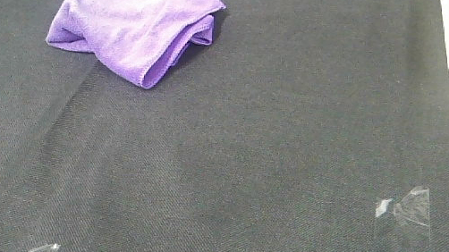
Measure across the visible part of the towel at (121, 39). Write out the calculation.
Actual span ≈ 18.6 cm
Edge pixels: (46, 39), (211, 39)
Apparent span = 211 − 46 = 165 px
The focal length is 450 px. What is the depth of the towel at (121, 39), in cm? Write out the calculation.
Depth = focal length × actual span / apparent span = 450 × 18.6 / 165 = 50.7 cm
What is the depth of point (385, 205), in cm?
38.5
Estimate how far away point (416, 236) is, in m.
0.37
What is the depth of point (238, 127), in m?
0.44
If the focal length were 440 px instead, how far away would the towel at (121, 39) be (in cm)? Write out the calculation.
Depth = focal length × actual span / apparent span = 440 × 18.6 / 165 = 49.6 cm
